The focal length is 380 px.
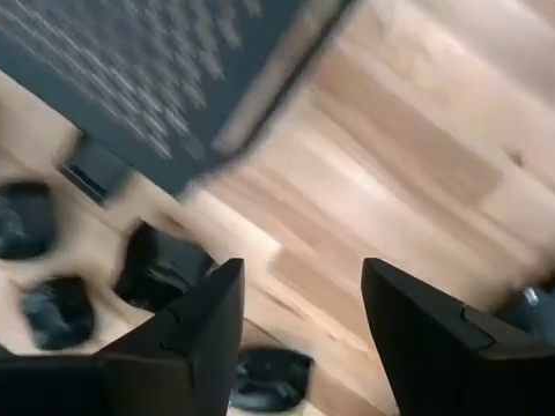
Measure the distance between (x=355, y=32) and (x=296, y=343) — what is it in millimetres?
294

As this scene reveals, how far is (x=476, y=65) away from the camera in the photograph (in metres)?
0.290

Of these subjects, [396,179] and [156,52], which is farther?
[396,179]

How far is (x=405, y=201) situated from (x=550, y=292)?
146mm

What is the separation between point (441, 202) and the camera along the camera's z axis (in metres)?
0.323

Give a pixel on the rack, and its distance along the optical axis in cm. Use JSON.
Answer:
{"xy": [156, 87], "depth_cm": 17.8}

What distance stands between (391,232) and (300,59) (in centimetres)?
16.9

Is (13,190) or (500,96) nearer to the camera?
(500,96)

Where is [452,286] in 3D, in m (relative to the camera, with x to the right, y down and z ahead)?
(0.160, 0.071, 0.342)

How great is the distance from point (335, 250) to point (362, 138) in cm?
10.5

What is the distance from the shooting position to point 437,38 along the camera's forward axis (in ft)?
0.949

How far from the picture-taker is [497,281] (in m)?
0.335

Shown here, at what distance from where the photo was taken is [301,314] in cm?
37.3

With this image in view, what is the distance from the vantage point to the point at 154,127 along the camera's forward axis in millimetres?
184

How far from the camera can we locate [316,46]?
30.3 cm

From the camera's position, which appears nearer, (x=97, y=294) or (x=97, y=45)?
(x=97, y=45)

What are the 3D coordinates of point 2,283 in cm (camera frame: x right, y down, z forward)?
(-30.8, 8.5, 41.3)

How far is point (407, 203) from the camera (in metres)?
0.327
